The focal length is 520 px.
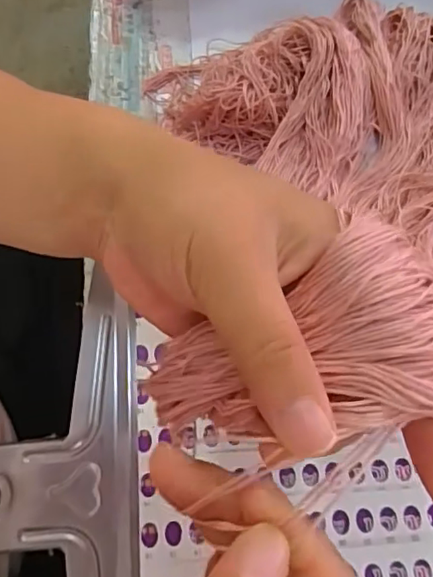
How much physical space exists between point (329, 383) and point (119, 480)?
209 millimetres

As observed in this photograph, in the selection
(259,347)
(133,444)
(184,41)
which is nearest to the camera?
(259,347)

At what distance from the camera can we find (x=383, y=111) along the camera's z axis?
1.180 feet

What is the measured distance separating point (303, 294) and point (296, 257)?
0.038 feet

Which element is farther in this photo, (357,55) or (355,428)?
(357,55)

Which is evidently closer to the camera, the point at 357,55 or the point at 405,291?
the point at 405,291

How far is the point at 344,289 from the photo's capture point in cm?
16.0

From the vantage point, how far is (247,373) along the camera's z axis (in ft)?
0.500

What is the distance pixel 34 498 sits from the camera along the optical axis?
33.2 cm

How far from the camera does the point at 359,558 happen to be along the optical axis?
32.4 centimetres

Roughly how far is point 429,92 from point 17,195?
0.295 metres

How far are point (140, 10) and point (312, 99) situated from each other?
0.174 metres

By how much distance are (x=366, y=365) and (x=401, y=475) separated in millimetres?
206

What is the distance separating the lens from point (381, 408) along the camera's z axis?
15.4cm

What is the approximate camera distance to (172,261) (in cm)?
15.9

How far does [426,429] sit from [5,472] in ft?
0.856

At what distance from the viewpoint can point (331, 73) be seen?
346mm

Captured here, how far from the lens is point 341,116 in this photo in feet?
1.144

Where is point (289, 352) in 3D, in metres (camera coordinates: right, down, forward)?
(0.020, 0.016, 0.150)

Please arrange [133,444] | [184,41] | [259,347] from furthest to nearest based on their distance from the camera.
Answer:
[184,41]
[133,444]
[259,347]

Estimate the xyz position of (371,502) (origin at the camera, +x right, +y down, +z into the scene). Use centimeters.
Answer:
(8.9, 11.8, 33.2)

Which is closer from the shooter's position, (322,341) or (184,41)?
(322,341)

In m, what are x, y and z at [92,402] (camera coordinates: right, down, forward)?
(-0.077, 0.067, 0.347)
